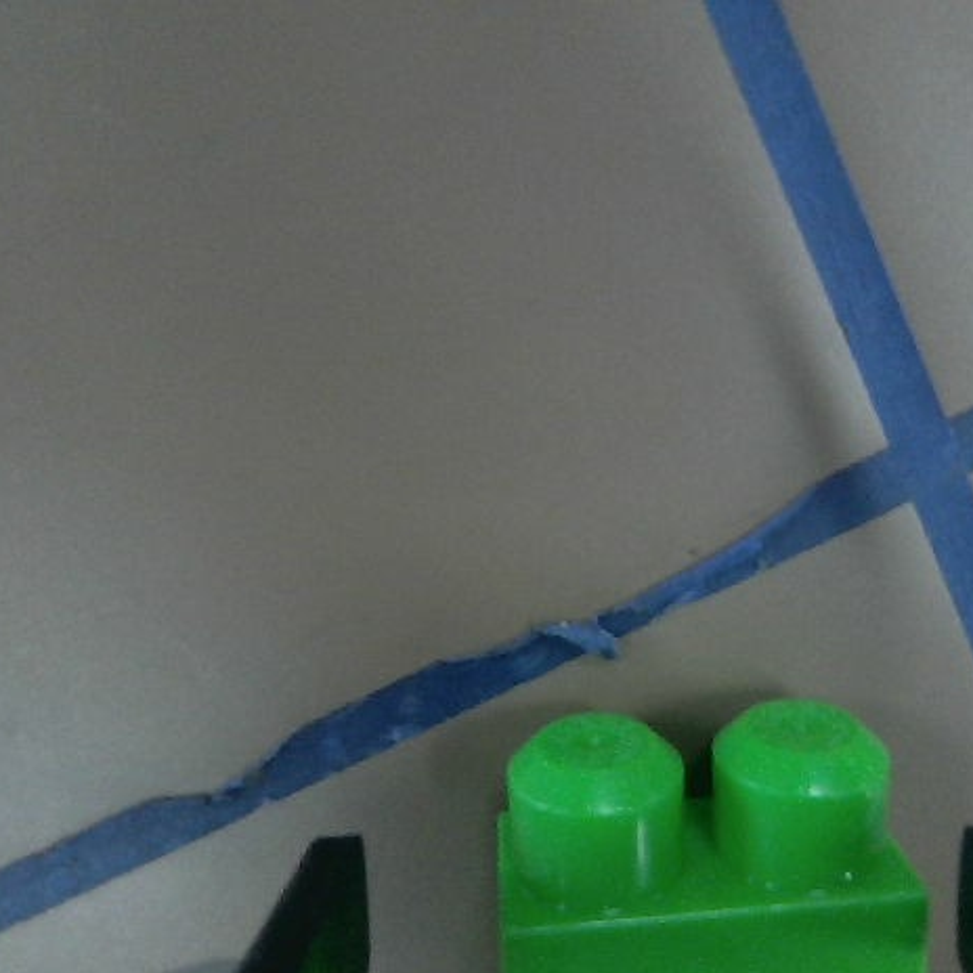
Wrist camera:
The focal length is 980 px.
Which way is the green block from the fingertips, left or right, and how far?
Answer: 1.5 cm to the right.
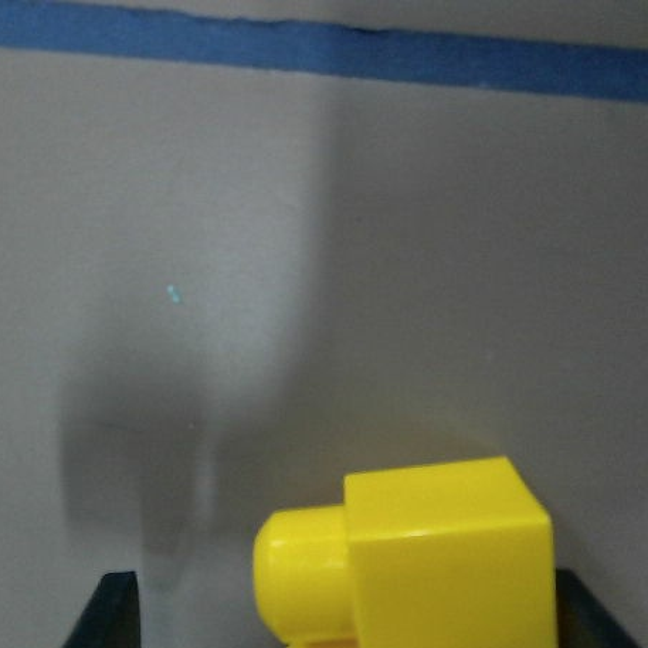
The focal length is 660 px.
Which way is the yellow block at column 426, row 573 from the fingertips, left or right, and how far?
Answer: 1.3 cm to the right.
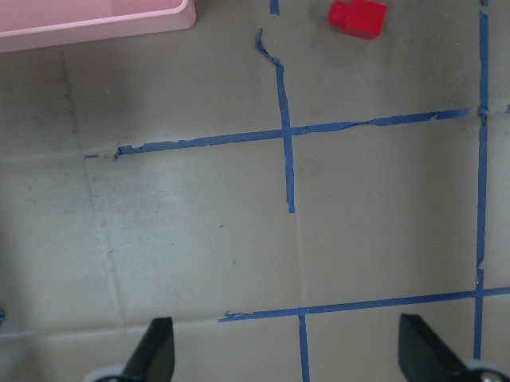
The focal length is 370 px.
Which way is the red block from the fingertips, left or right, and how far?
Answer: 9.8 cm to the right.
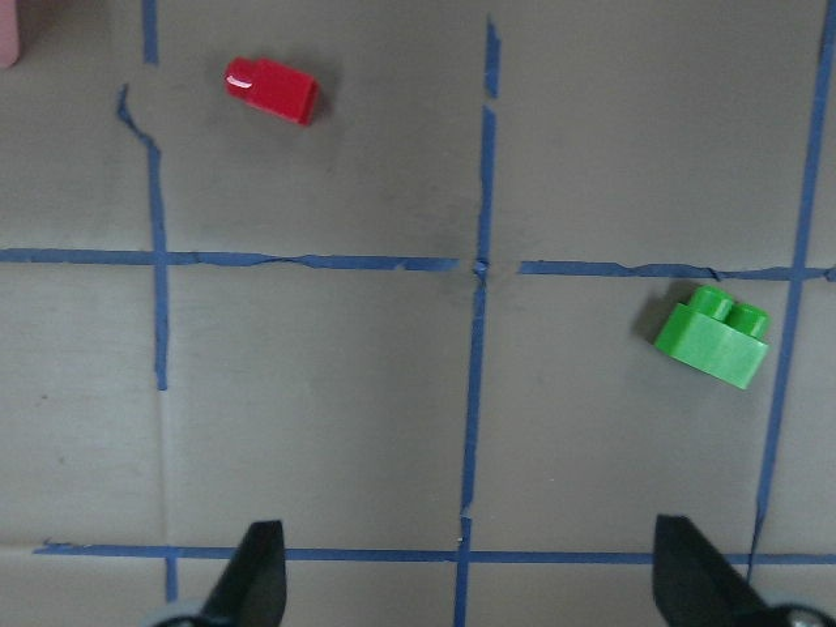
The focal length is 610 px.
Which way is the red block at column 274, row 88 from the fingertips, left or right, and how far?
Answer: 10.8 cm to the left.
